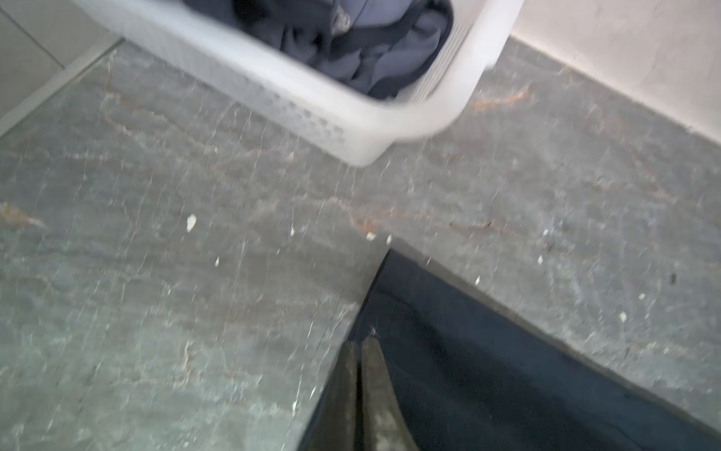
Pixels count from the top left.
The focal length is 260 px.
The spot at pixel (236,341) sits 166 millimeters from the camera.
The spot at pixel (110,245) sits 174 millimeters from the camera.
From the camera, the spot at pixel (631,260) is more distant than the spot at pixel (244,367) by 56 millimeters.
The segment joining the spot at pixel (110,245) and the spot at pixel (631,260) has a length of 404 millimeters.
Of the spot at pixel (627,398) and the spot at pixel (161,56), the camera is farther from the spot at pixel (161,56).
The spot at pixel (609,261) appears at a camera distance of 216 millimeters.
